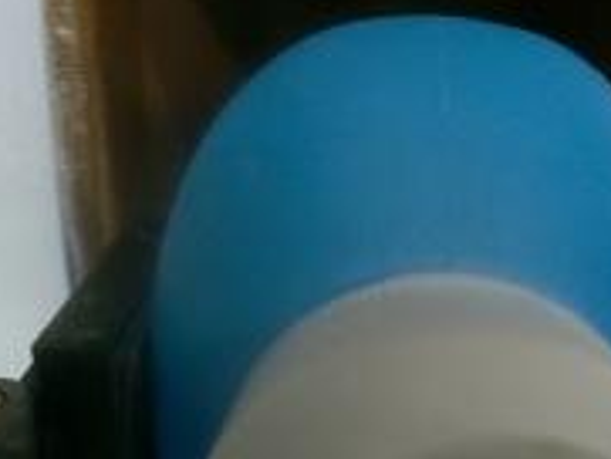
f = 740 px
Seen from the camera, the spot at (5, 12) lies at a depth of 10.6 inches.
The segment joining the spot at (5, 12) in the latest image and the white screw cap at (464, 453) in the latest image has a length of 10.6 inches.
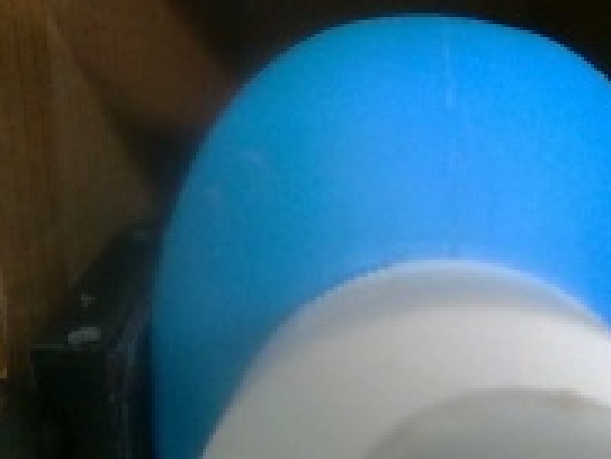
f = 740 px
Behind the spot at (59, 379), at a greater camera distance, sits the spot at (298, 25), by 6.7 inches.
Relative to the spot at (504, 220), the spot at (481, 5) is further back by 6.7 inches.
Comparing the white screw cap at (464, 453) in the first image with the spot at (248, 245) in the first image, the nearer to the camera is the white screw cap at (464, 453) in the first image.
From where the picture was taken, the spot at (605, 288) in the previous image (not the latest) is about 2.9 inches away.
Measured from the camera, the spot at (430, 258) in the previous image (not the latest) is 2.7 inches away.
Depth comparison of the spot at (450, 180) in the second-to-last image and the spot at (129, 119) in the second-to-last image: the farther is the spot at (129, 119) in the second-to-last image.
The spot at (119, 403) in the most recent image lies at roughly 2.7 inches from the camera.
